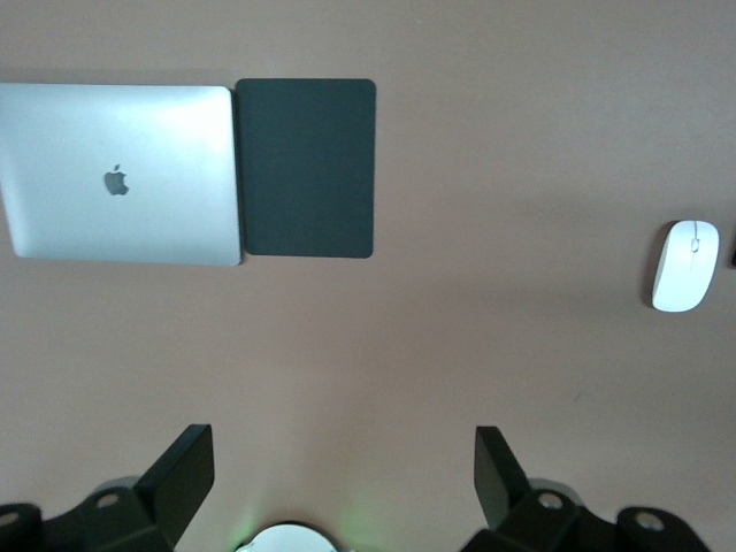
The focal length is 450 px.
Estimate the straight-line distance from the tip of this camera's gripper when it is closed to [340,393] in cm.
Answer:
46.6

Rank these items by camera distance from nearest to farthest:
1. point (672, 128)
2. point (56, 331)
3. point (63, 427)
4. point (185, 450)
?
point (185, 450)
point (672, 128)
point (56, 331)
point (63, 427)

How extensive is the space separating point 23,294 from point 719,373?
0.94 m

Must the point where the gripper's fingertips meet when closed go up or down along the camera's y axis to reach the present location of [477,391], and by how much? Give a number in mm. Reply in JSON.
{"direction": "down", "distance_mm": 88}

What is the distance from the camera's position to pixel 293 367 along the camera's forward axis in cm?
61.2

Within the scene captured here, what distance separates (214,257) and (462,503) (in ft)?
1.65

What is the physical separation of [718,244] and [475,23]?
14.78 inches

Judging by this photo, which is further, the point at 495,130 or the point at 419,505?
the point at 419,505

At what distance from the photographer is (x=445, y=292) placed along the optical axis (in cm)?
56.8

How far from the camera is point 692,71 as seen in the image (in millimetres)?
481

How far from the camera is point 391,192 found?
537 millimetres

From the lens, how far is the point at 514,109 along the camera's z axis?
19.78 inches

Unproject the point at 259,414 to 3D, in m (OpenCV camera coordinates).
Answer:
(-0.161, 0.191, 0.637)

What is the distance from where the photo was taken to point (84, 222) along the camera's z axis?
0.56m

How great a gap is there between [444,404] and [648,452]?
29.4 cm

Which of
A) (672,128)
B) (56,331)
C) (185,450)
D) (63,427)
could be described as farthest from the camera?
(63,427)

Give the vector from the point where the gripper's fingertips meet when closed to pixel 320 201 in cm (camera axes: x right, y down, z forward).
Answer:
(-5.2, -15.8, 37.9)

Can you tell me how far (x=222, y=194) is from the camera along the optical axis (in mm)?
538

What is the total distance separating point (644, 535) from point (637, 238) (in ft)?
1.73

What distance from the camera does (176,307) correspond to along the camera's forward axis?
0.60m

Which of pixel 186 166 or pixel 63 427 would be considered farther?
pixel 63 427

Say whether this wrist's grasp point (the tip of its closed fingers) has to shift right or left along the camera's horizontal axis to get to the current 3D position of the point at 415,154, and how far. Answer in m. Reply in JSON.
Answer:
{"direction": "right", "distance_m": 0.062}

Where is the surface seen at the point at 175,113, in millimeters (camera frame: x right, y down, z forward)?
(-228, -194, 513)

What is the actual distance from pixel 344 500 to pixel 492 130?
56.1cm

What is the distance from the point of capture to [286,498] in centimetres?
67.7

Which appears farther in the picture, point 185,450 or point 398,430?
point 398,430

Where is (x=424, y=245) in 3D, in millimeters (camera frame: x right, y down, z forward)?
(66, -44, 553)
